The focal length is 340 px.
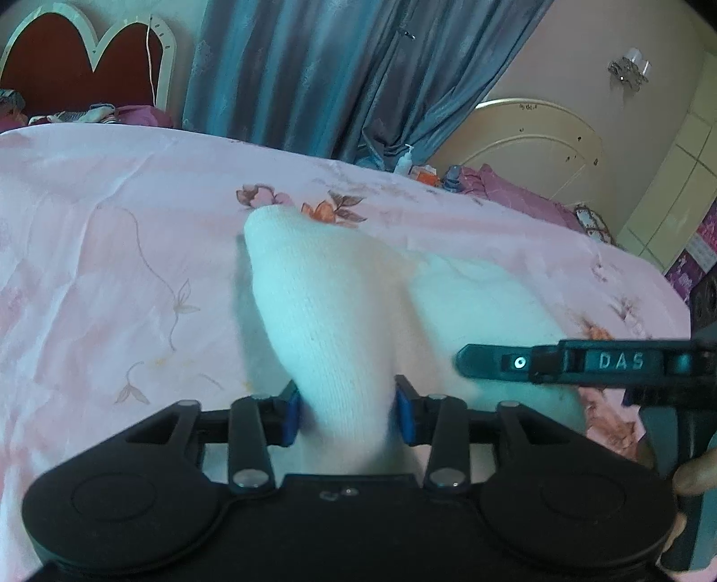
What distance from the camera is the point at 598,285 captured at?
0.476 m

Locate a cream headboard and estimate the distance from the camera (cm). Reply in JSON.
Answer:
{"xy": [538, 134], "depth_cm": 147.9}

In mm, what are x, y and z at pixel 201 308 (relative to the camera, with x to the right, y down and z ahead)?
(-90, 3, 187)

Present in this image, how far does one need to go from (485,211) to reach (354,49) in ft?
3.559

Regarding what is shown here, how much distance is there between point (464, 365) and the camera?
0.150 metres

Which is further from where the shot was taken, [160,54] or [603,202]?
[603,202]

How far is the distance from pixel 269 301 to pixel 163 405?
0.248 feet

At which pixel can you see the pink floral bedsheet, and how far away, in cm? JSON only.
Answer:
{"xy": [112, 269], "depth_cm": 17.7}

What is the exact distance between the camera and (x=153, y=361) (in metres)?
0.153

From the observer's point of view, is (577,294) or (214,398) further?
(577,294)

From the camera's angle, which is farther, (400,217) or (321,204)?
(400,217)

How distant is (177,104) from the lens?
1.101 m

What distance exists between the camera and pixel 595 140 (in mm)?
1514

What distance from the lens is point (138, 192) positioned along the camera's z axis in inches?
8.98

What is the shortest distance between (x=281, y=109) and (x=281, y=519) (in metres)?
1.490

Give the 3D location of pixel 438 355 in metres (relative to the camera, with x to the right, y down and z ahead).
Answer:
(0.042, 0.025, 0.157)

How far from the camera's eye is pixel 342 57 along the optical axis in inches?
43.25

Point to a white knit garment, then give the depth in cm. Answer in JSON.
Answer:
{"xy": [341, 323], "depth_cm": 13.8}

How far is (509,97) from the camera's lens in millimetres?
1330

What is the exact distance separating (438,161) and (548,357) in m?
1.641
